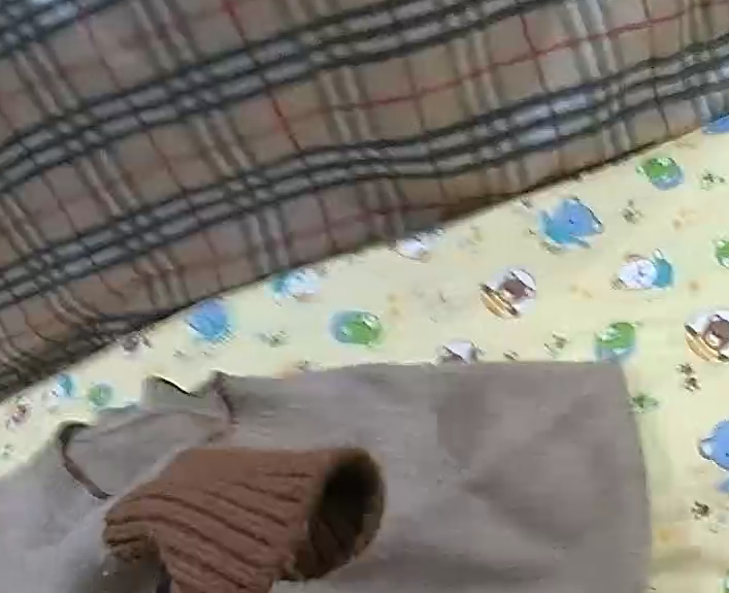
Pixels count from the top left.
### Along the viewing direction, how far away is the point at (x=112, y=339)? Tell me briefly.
That's 438 millimeters.

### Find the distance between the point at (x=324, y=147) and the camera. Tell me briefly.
About 369 millimeters from the camera.

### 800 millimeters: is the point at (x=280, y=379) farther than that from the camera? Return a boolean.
false

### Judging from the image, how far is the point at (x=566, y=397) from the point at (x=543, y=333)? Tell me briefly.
~57 millimeters

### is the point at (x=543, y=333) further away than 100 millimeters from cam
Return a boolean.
true

